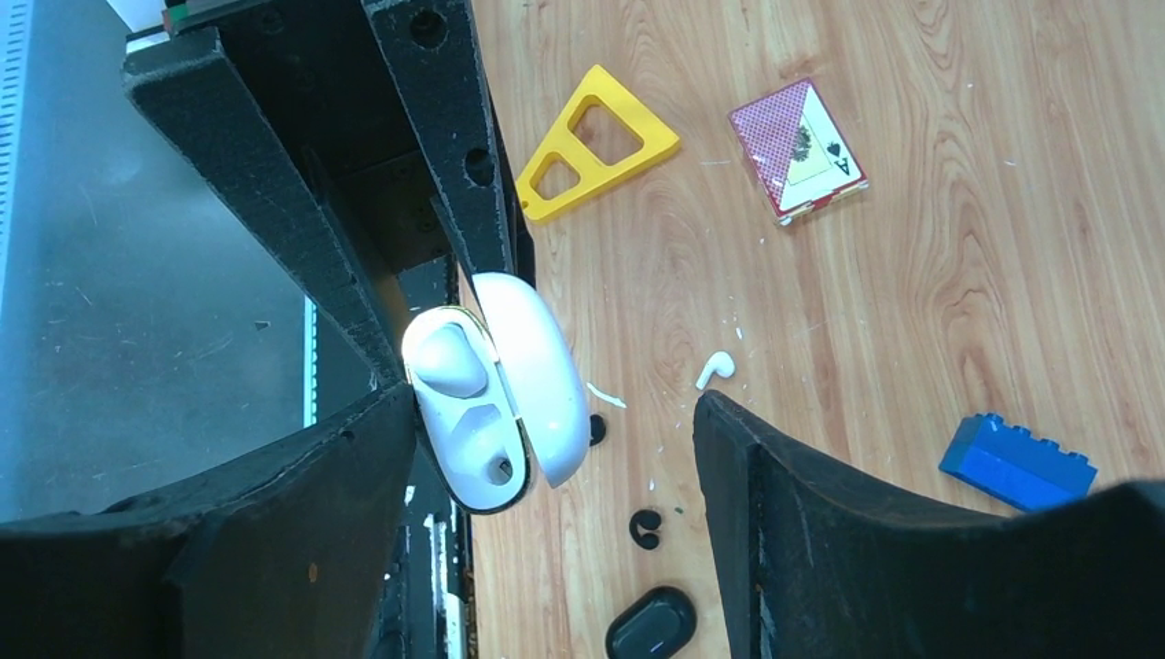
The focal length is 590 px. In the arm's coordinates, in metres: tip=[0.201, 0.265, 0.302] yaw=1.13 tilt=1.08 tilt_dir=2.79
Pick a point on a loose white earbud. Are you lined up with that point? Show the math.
Loose white earbud: pixel (715, 367)
Going straight down, the gripper lands at: (553, 397)
Offset right in the picture ≈ 0.057 m
Offset up in the picture ≈ 0.040 m
Picture right, in the arm's axes = (cos(yaw), sin(yaw)) = (cos(1.13), sin(1.13)) = (0.427, 0.904)
Picture up, in the arm's axes = (-sin(yaw), cos(yaw)) = (-0.904, 0.427)
Move = offset right × picture right + offset up × picture up = 0.057 × (0.427, 0.904) + 0.040 × (-0.904, 0.427) = (-0.012, 0.069) m
Target = tip + move = (0.201, 0.265) + (-0.012, 0.069) = (0.189, 0.334) m
Length of the move = √((-0.012)² + 0.069²) = 0.070 m
Lined up (within 0.02 m)? 0.070 ≥ 0.02, so no
